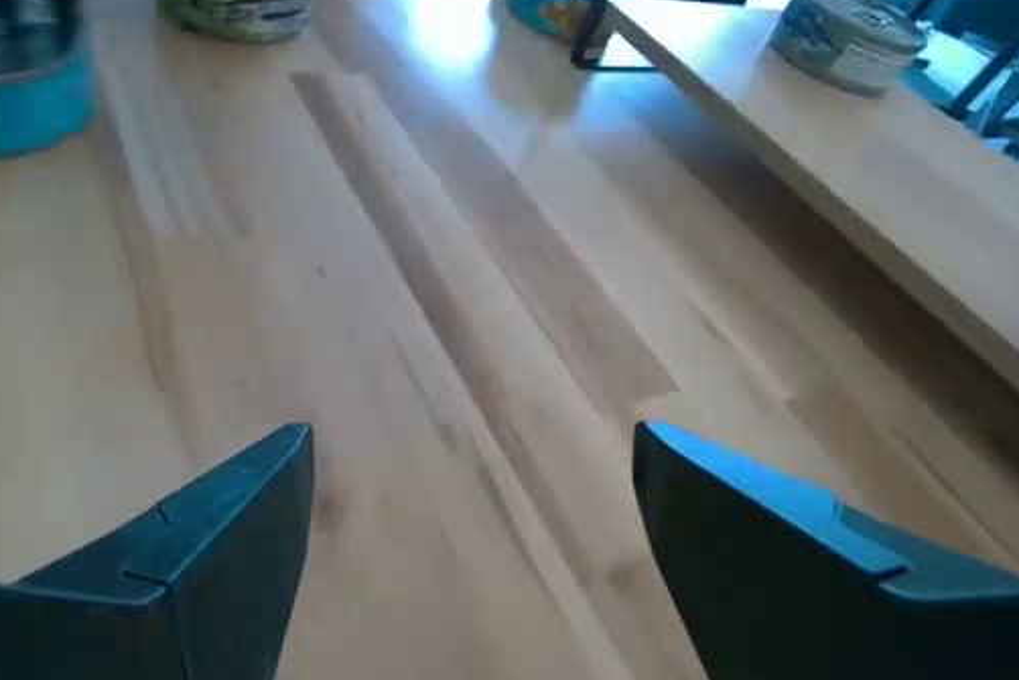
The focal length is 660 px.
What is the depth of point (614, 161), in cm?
36.4
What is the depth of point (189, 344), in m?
0.212
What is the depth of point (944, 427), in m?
0.285
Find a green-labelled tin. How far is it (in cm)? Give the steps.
Pixel: (248, 7)
Endpoints: (161, 6), (311, 6)
Span in the image = 311 - 161 = 150 px
True span ≈ 7.7 cm
Distance from the camera = focal length * true span / span in the image = 660 * 7.7 / 150 = 33.9 cm
